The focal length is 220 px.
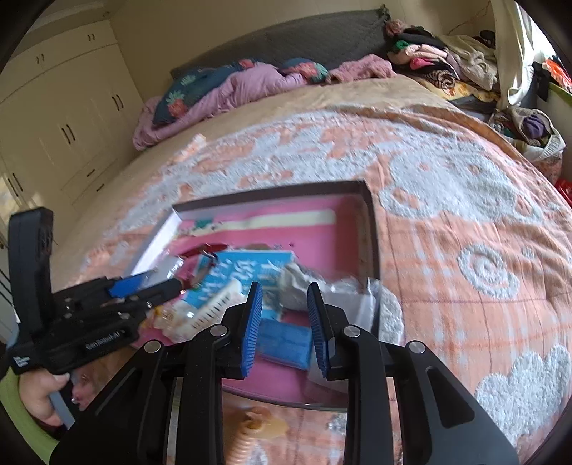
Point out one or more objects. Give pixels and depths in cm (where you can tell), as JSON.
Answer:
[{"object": "red strap", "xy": [206, 249], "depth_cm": 21.5}, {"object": "small blue packet", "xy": [286, 343], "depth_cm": 14.1}, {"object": "pink-lined box", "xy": [372, 229], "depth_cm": 19.0}, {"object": "orange spiral clip", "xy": [250, 429]}]

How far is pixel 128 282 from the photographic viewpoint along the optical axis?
0.172 meters

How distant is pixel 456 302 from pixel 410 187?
169 mm

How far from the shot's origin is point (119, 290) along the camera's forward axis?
0.535ft

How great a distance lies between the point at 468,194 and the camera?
21.1cm

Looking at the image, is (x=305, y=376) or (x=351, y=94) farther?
(x=351, y=94)

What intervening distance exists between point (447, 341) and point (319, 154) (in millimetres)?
357

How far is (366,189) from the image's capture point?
0.224 meters

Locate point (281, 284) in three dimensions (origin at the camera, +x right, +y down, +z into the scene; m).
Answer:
(-0.002, 0.041, 0.177)

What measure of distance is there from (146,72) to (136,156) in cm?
110.3

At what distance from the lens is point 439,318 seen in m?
0.132

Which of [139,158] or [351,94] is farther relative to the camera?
[139,158]

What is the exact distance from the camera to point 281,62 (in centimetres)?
142.1

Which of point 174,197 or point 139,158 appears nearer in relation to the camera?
point 174,197

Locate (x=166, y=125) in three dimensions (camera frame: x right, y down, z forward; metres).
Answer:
(-0.836, -0.779, 1.255)

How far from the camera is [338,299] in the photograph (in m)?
0.143

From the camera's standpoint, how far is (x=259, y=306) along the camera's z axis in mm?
103

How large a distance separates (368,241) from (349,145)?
26.5cm
